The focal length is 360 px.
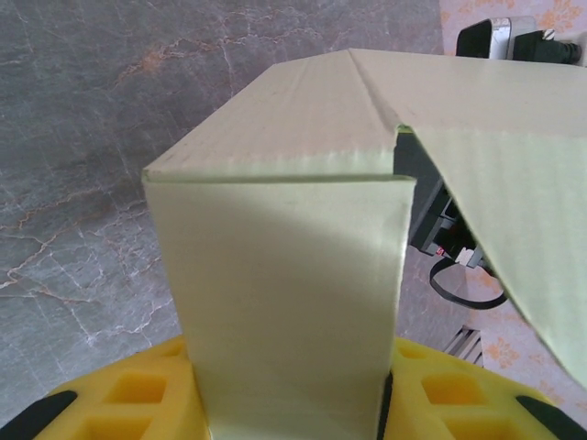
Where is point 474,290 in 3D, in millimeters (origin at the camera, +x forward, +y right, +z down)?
(669, 346, 129)

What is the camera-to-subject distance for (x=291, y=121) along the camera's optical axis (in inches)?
2.63

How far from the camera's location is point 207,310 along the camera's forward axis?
63 millimetres

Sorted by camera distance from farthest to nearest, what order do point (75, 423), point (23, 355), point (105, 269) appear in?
point (105, 269) → point (23, 355) → point (75, 423)

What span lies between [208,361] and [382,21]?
19.38 inches

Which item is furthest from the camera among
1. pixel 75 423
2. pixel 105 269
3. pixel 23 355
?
pixel 105 269

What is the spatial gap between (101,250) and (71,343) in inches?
1.90

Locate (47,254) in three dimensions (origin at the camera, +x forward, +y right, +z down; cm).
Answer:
(17.5, -11.8, 1.6)

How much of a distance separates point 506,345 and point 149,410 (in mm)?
769

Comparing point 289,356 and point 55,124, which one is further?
point 55,124

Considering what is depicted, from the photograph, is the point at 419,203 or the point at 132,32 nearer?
the point at 419,203

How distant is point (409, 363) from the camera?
0.07m

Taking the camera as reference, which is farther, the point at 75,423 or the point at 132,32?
the point at 132,32

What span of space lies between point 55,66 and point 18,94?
24 millimetres

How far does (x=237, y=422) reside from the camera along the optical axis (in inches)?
3.00

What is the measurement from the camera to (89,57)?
7.60 inches

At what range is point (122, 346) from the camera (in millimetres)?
199

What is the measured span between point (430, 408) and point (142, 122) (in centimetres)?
21.1

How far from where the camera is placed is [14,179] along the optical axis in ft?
0.55

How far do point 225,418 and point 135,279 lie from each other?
15.0 centimetres

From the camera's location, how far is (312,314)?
0.201 feet

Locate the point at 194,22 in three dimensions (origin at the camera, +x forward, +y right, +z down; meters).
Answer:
(0.244, -0.064, -0.135)

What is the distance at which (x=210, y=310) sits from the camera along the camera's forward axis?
0.06 metres
